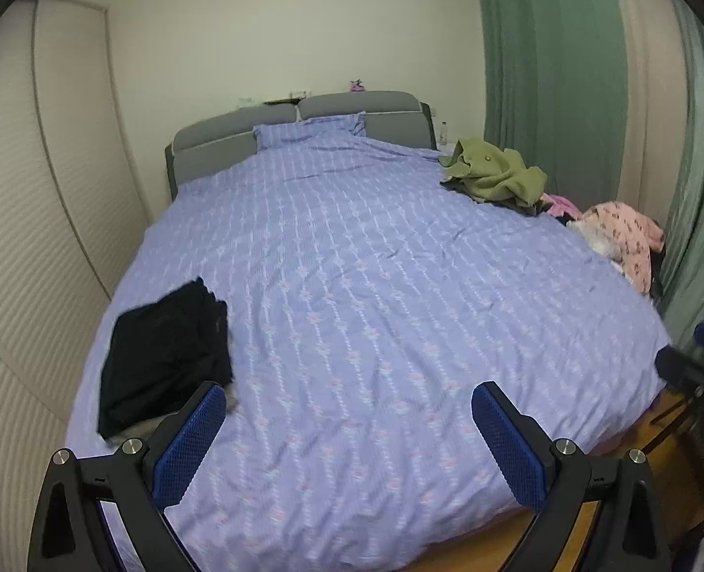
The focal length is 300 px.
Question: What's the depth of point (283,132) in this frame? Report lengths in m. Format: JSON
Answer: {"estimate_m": 1.64}

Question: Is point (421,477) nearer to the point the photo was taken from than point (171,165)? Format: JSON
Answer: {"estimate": true}

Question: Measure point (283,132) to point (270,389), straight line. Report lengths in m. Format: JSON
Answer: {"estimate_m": 1.63}

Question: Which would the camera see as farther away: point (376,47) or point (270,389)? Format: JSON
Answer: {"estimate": "point (376,47)"}

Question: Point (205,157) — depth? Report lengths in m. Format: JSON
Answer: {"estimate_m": 1.61}

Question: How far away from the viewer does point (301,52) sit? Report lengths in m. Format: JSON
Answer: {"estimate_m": 1.62}

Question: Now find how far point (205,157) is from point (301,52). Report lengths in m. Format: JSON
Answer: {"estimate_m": 1.02}

